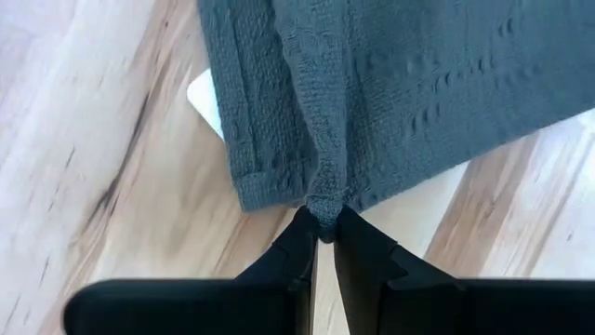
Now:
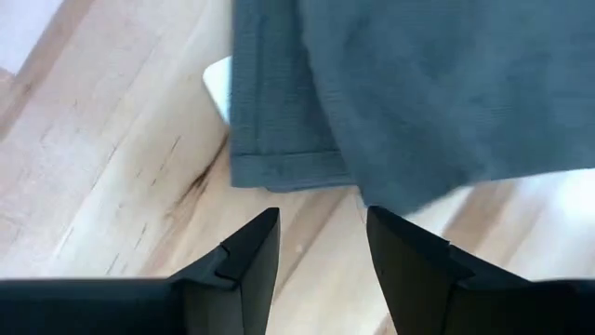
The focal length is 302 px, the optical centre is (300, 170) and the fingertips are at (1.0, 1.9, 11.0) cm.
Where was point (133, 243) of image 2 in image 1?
[35, 281]
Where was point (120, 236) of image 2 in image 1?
[19, 274]
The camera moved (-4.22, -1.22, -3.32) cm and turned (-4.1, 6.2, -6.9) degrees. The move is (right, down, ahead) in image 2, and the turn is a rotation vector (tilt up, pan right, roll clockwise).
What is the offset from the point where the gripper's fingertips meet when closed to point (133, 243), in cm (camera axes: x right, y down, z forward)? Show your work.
In image 1: (35, 281)
Lens distortion: small
Corrected for the turn = (35, 281) rotated by (4.1, -6.2, 6.9) degrees = (-34, 231)
Disparity in x = -34 − 133 = -167 px
Pixels from centre = -34 − 300 = -334 px
Depth = (focal length × move right − pixels from centre × move ahead) ÷ disparity = (302 × (-4.22) − (-334) × (-3.32)) ÷ (-167) = (-1274.44 − 1108.88) ÷ (-167) = -2383.32 ÷ (-167) = 14.3 cm
Right of the camera = (x − centre x) × depth ÷ focal length = (133 − 300) × 14.3 ÷ 302 = -7.9 cm
Down from the camera = (y − centre y) × depth ÷ focal length = (243 − 170) × 14.3 ÷ 302 = 3.5 cm
From the fingertips = (right, down, depth) − fingertips = (-7.9, 3.5, 14.3) − (1.0, 1.9, 11.0) = (-8.9, 1.6, 3.3) cm
If I closed now, would that point be between the fingertips? no
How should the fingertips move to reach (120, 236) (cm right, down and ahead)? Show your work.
In image 1: (19, 274)
Lens distortion: small
Corrected for the turn = (19, 274) rotated by (4.1, -6.2, 6.9) degrees = (-53, 222)
Disparity in x = -53 − 120 = -173 px
Pixels from centre = -53 − 300 = -353 px
Depth = (focal length × move right − pixels from centre × move ahead) ÷ disparity = (302 × (-4.22) − (-353) × (-3.32)) ÷ (-173) = (-1274.44 − 1171.96) ÷ (-173) = -2446.4 ÷ (-173) = 14.1 cm
Right of the camera = (x − centre x) × depth ÷ focal length = (120 − 300) × 14.1 ÷ 302 = -8.4 cm
Down from the camera = (y − centre y) × depth ÷ focal length = (236 − 170) × 14.1 ÷ 302 = 3.1 cm
From the fingertips = (right, down, depth) − fingertips = (-8.4, 3.1, 14.1) − (1.0, 1.9, 11.0) = (-9.4, 1.2, 3.1) cm
If I closed now, would that point be between the fingertips? no
